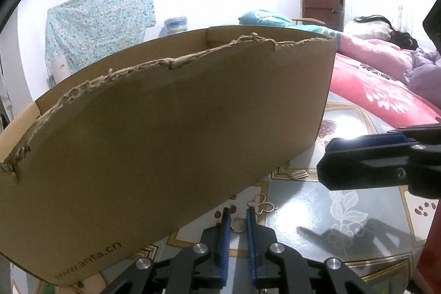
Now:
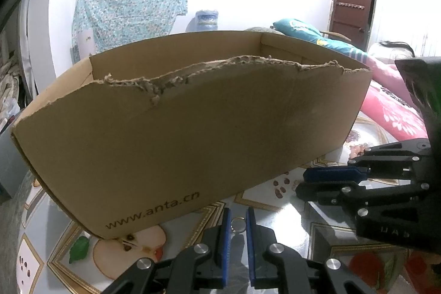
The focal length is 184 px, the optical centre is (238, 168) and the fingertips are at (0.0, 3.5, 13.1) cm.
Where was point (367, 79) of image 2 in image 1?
[328, 53]
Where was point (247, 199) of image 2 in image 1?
[181, 240]
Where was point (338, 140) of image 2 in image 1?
[306, 137]
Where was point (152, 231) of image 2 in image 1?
[95, 279]
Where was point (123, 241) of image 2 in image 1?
[76, 288]
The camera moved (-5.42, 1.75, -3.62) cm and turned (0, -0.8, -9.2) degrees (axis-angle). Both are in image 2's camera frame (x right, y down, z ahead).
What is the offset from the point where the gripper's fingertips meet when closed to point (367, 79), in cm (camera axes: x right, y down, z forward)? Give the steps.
In image 1: (328, 53)
Lens distortion: too large to triangulate
Estimated depth: about 14.6 cm
Right of the camera: about 13.9 cm
Down from the camera: about -9.6 cm
From the fingertips = (right, down, depth) - fingertips = (13.9, -9.6, 14.6) - (0.0, 3.5, 13.1) = (13.9, -13.1, 1.5) cm
Would closing now pinch that exact spot? no
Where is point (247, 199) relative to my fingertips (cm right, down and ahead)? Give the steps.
In image 1: (181, 240)
Lens distortion: small
Without the rotation = (181, 240) rotated by (0, 0.8, 9.2) degrees = (173, 230)
Parallax in x = 173 - 247 = -74 px
Pixels from centre = 173 - 238 = -65 px
Depth = (focal length * move right - pixels from centre * move ahead) / parallax = (184 * (-5.42) - (-65) * (-3.62)) / (-74) = (-997.28 - 235.3) / (-74) = -1232.58 / (-74) = 16.7 cm
Right of the camera = (x - centre x) * depth / focal length = (247 - 238) * 16.7 / 184 = 0.8 cm
Down from the camera = (y - centre y) * depth / focal length = (199 - 168) * 16.7 / 184 = 2.8 cm
From the fingertips = (right, down, depth) - fingertips = (0.8, 2.8, 16.7) - (0.0, 3.5, 13.1) = (0.8, -0.7, 3.6) cm
Would closing now pinch that exact spot? no
